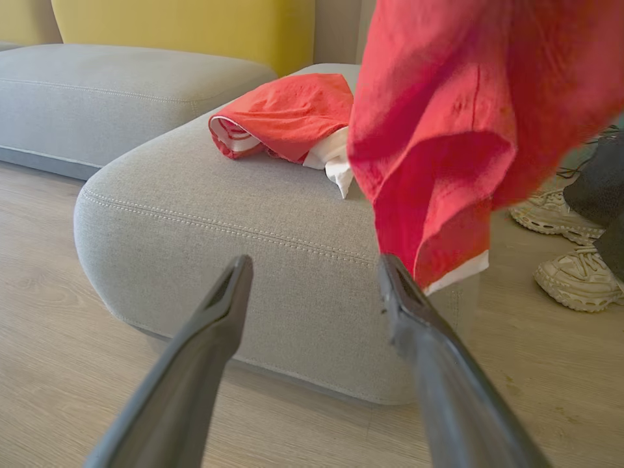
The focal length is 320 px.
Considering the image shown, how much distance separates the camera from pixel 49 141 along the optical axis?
37.49 inches

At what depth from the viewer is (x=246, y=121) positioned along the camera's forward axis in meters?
0.367

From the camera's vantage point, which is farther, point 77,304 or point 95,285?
point 77,304

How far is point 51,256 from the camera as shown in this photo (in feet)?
2.647

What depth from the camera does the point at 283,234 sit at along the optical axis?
36.3 cm

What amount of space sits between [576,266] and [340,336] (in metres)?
0.684

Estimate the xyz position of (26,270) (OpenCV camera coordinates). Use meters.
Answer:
(-0.683, 0.088, 0.766)

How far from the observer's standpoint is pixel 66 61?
0.969m

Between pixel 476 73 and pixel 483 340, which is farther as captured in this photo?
pixel 483 340

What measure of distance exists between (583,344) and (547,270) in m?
0.178

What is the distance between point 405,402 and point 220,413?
303 mm

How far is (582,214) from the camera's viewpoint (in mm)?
880

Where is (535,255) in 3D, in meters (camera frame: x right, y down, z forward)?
(0.642, 0.061, 0.881)

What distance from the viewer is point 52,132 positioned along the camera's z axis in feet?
3.038

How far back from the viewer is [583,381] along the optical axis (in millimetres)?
582

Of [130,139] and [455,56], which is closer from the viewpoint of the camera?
[455,56]

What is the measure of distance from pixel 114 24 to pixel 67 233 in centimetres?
92.0

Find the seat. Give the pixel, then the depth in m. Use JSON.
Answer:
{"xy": [223, 215], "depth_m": 0.384}
